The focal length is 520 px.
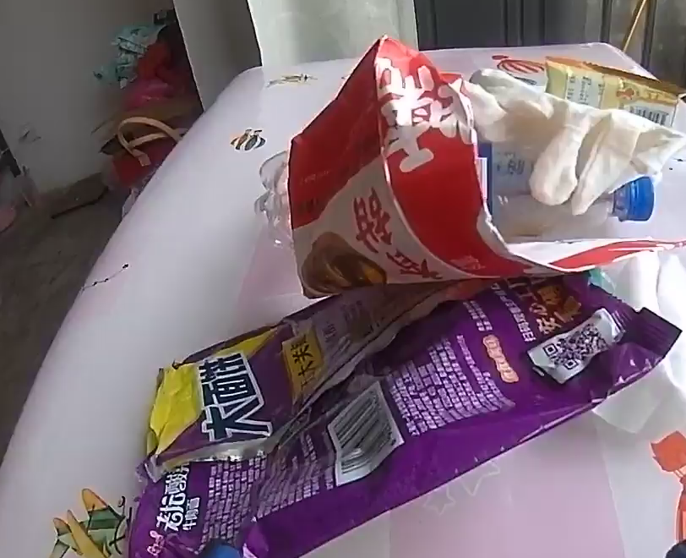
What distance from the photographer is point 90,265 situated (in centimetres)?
146.9

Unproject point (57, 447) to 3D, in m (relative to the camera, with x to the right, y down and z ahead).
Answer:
(-0.168, 0.083, 0.254)

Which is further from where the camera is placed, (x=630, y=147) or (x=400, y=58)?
(x=630, y=147)

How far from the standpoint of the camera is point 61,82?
1.655 metres

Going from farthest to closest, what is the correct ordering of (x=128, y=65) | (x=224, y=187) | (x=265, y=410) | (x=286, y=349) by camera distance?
(x=128, y=65), (x=224, y=187), (x=286, y=349), (x=265, y=410)

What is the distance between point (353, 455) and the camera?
154 millimetres

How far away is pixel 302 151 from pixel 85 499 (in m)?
0.202

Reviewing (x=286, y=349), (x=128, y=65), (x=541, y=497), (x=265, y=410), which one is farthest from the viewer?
(x=128, y=65)

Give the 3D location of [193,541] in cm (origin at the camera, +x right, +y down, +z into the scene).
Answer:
(-5.5, 8.5, 15.6)

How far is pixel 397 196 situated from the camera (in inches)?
6.53

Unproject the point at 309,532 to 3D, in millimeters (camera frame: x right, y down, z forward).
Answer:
(-11, 70, 134)

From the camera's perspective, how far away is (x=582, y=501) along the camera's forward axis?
0.172 m

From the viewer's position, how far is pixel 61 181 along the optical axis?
6.376ft

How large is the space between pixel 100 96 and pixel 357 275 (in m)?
1.869

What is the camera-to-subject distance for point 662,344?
0.444ft

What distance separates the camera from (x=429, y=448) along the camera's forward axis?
0.441ft

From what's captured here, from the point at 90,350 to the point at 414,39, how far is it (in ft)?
3.212

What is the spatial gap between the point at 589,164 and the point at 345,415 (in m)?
0.184

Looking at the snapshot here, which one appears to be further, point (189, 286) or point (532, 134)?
point (189, 286)

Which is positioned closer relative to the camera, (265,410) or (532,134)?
(265,410)

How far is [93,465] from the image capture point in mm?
239

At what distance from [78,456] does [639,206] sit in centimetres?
35.5

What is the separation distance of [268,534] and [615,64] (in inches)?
27.26
